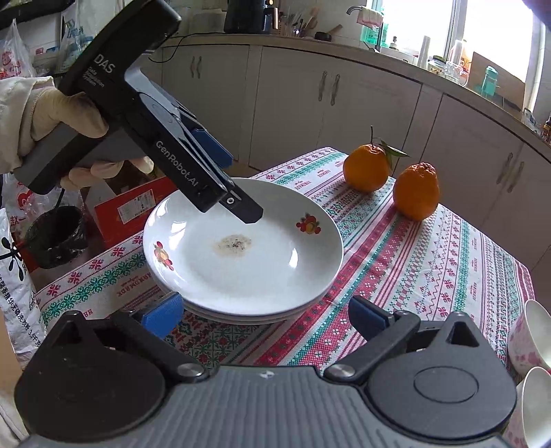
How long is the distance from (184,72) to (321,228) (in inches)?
61.96

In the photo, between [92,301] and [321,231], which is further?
[321,231]

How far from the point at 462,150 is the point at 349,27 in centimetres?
97.7

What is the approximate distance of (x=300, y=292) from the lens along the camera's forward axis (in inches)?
8.32

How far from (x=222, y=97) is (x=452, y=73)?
1.172 meters

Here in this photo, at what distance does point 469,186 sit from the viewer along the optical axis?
30.14 inches

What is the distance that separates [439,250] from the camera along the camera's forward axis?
0.323 meters

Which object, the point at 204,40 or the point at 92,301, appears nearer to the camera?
the point at 92,301

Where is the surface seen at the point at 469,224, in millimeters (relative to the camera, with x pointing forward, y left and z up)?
(402, -411, 24)

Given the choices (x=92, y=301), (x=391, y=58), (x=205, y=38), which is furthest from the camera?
(x=205, y=38)

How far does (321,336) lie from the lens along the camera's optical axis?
0.206m

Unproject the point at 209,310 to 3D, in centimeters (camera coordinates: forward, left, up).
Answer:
(15.6, 3.6, -4.7)

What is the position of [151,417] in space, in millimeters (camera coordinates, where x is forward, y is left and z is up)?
(37, 22, -35)

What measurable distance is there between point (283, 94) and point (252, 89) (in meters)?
0.182

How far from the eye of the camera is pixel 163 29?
10.2 cm

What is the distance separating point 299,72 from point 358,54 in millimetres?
291

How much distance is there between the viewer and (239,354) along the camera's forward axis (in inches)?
7.29

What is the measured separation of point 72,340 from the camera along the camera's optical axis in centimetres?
6.3

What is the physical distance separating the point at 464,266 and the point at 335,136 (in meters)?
0.875

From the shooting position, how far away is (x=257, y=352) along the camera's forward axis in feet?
0.618

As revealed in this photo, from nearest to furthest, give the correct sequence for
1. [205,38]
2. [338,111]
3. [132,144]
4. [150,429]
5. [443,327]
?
[150,429]
[443,327]
[132,144]
[338,111]
[205,38]

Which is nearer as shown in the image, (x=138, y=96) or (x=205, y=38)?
(x=138, y=96)

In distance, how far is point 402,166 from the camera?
3.021ft
